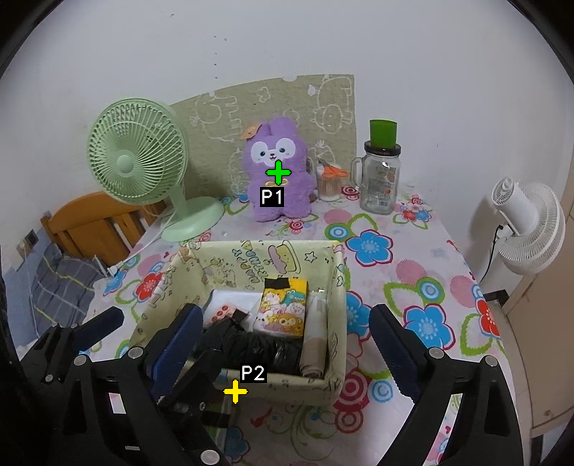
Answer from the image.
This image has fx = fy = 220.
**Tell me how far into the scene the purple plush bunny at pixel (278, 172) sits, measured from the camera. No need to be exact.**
41 centimetres

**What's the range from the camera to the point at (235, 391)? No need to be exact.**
16 centimetres

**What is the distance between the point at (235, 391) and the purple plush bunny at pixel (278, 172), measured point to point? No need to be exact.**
37 centimetres

